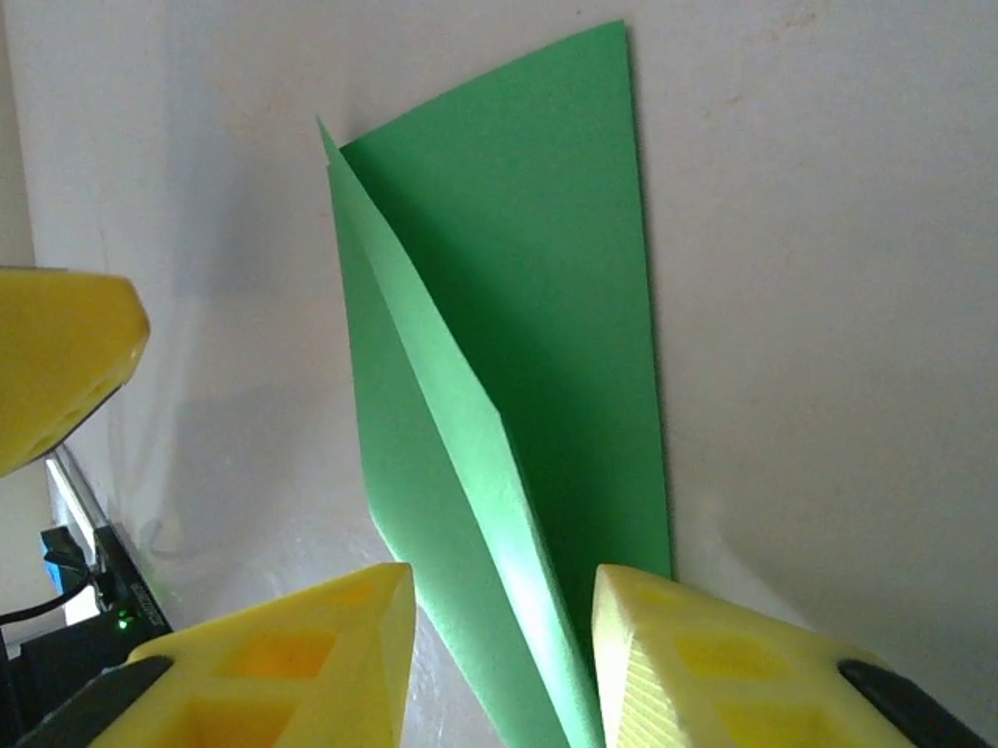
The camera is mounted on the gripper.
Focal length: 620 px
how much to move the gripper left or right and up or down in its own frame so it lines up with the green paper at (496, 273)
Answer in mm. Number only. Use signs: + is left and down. +2, -34
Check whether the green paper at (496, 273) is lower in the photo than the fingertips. no
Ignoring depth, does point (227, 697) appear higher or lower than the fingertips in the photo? lower
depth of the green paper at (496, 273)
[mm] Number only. 125
